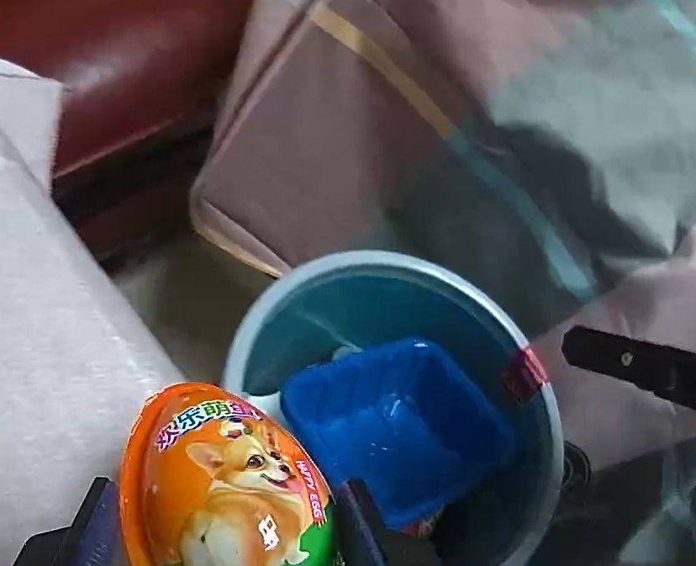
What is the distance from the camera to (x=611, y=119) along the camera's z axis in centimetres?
30.7

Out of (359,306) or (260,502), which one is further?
(359,306)

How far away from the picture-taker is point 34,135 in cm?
38.9

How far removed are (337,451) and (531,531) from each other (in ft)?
0.49

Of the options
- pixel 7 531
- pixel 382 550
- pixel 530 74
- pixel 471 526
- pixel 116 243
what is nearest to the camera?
pixel 382 550

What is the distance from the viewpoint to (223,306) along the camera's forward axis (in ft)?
2.66

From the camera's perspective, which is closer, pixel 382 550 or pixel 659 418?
pixel 382 550

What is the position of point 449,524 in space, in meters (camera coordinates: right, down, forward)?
(0.090, 0.189, 0.384)

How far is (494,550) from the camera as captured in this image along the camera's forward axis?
0.967 ft

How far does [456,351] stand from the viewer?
1.305 feet

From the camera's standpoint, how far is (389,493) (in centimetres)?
34.8

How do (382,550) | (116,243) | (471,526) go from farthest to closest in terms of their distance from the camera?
(116,243), (471,526), (382,550)

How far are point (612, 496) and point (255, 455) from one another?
38.0cm

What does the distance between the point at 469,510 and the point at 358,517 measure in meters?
0.32

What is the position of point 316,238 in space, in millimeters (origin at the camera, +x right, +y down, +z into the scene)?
(-26, -38, 443)

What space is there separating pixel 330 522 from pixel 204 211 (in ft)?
1.20

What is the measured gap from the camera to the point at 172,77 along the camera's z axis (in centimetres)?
51.2

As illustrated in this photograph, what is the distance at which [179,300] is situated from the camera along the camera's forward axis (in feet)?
2.60

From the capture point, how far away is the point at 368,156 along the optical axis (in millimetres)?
399

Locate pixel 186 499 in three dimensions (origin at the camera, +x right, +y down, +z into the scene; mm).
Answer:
(-31, 43, 92)

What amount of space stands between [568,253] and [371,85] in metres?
0.18

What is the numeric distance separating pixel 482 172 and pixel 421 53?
0.09m
